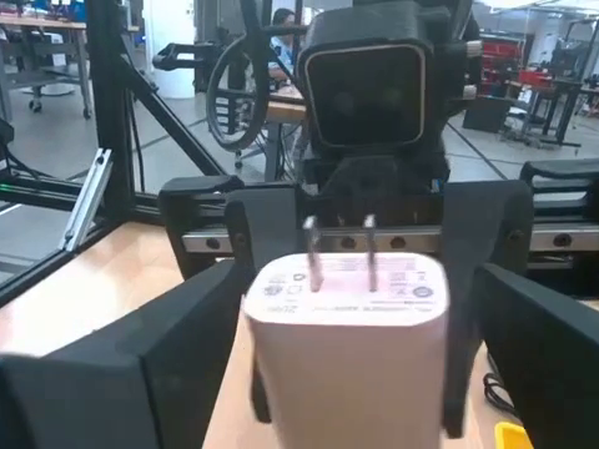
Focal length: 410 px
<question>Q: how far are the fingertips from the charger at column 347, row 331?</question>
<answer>~0.028 metres.</answer>
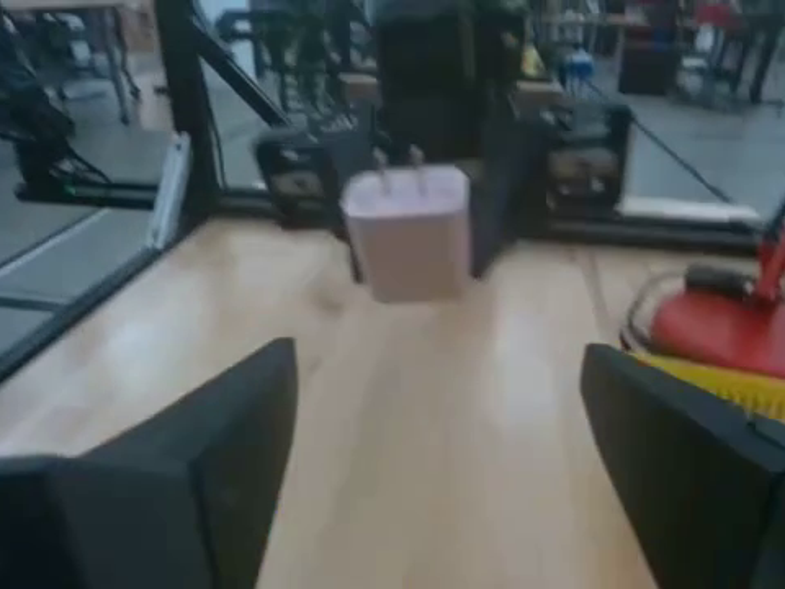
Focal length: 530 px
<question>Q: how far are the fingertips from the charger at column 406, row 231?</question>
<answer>~0.086 metres.</answer>
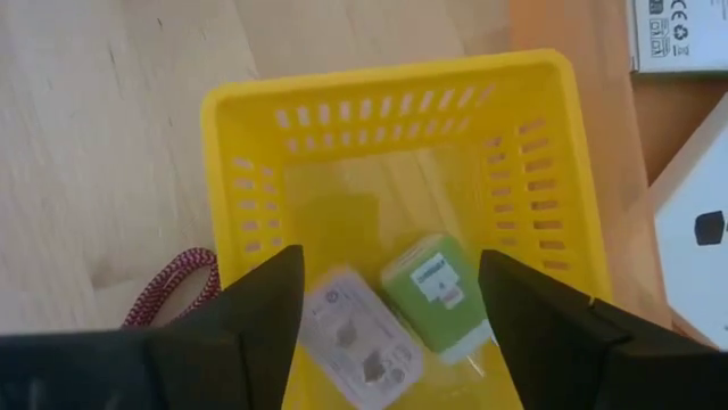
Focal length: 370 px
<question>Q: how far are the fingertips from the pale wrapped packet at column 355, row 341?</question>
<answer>~0.029 metres.</answer>
